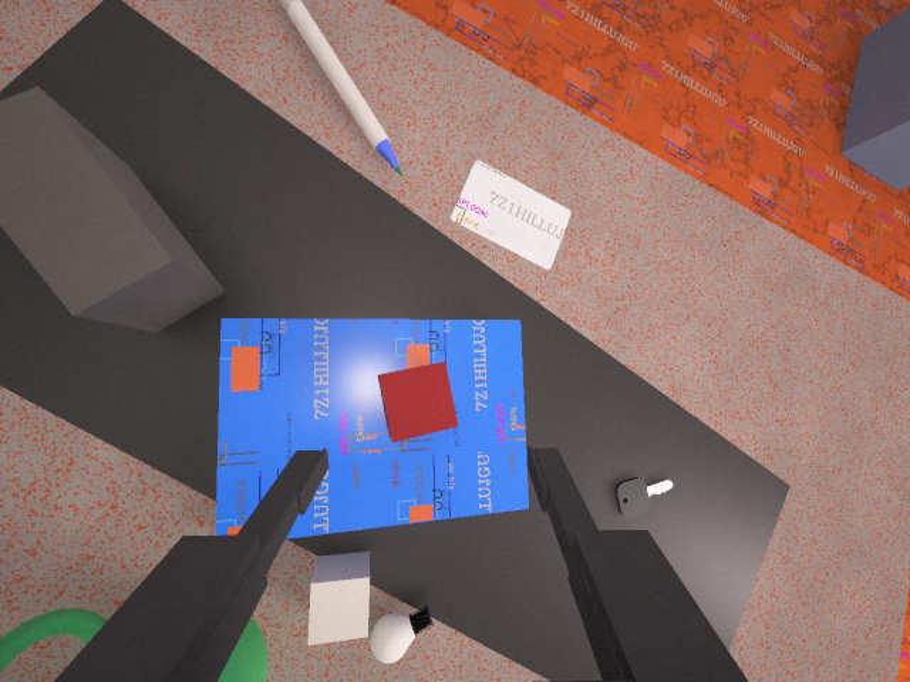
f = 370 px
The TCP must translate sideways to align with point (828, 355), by 14.4 inches to the right.
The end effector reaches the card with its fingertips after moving 2.2 inches to the right, 4.1 inches up and 6.3 inches forward.
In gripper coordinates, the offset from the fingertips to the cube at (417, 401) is 0.3 inches to the left, 0.2 inches up and 1.8 inches forward.
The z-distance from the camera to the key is 11.0 inches.
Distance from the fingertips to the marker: 9.9 inches.
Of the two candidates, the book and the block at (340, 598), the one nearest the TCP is the book.
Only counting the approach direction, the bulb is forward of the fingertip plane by 1.0 inches.
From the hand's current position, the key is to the right.
